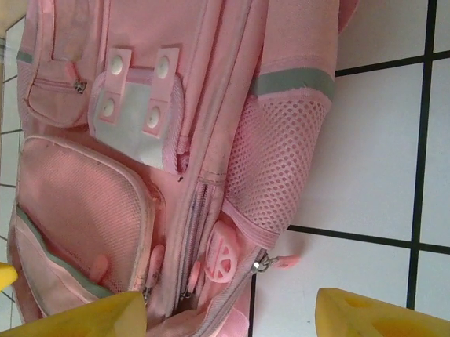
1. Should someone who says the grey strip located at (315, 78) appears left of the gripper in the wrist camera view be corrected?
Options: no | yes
yes
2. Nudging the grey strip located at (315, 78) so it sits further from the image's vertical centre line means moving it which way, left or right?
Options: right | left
right
